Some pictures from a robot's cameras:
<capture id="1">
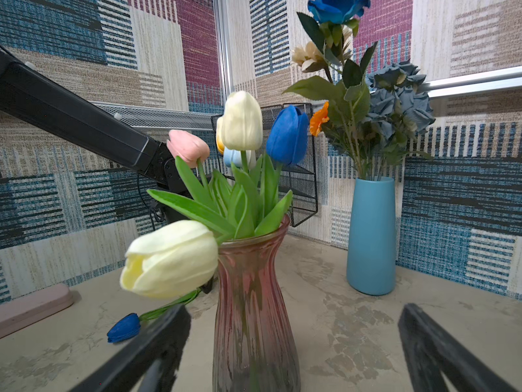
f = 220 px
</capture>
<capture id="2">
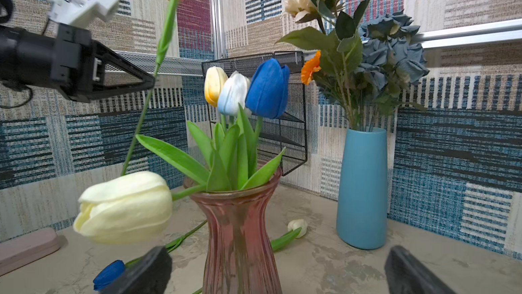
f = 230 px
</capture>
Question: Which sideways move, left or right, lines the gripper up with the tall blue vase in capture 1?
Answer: right

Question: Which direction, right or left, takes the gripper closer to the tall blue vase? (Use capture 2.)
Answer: right

